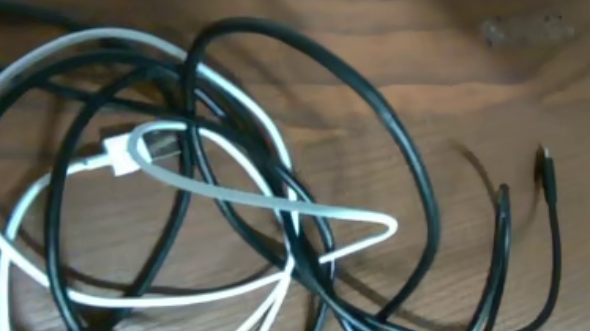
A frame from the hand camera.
By my estimate, the point at (300,270) is 0.20 m from the camera.
By my estimate, the point at (93,70) is 0.20 m from the camera.
By my estimate, the point at (450,292) is 0.26 m from the camera.
By my estimate, the point at (19,141) is 0.19 m from the camera.
By my estimate, the point at (421,137) is 0.26 m from the camera.
